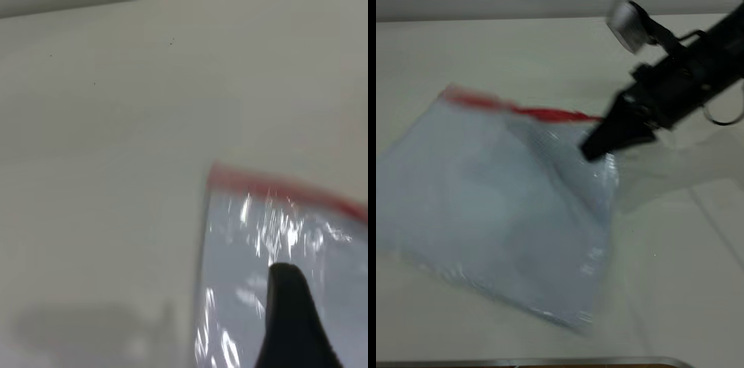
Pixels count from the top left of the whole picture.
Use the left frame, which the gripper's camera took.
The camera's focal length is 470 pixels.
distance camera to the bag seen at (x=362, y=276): 0.443 m.
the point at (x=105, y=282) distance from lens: 0.418 m.
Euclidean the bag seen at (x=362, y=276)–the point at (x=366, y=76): 0.229 m.
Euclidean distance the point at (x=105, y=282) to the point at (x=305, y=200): 0.209 m.
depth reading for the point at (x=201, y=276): 0.432 m.
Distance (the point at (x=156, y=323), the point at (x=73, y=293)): 0.077 m.
